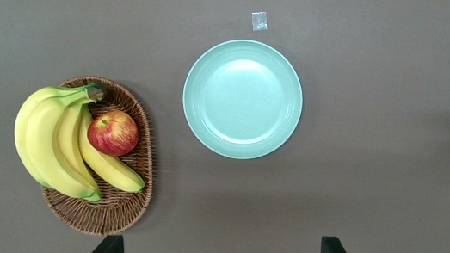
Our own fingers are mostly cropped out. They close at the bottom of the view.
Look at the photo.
Question: How much left-right adjustment before the fingers are lined up with the mint-green plate @ (243, 95) in cm? Leave out the unit. Positive means right.
Answer: 0.7

Question: What is the remaining forward travel for the fingers to reach the mint-green plate @ (243, 95) in cm? Leave out the unit.
Answer: 41.0

Question: Up or down from the gripper's aim in the wrist cam: how far to the mint-green plate @ (243, 95) in cm? Leave out the unit. Positive means down.
Answer: -6.3

